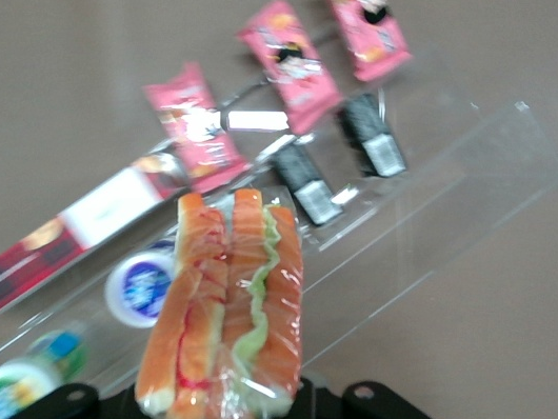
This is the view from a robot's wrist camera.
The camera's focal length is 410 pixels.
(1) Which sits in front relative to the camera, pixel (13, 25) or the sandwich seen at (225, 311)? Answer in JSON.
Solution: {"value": "sandwich seen at (225, 311)"}
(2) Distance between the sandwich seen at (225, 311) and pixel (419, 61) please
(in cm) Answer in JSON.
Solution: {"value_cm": 46.6}
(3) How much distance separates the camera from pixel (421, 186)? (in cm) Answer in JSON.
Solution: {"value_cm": 49.4}
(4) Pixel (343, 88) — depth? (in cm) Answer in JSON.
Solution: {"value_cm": 47.8}
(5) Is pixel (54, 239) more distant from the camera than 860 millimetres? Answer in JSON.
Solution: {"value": false}
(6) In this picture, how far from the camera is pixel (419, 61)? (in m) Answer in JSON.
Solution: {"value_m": 0.486}
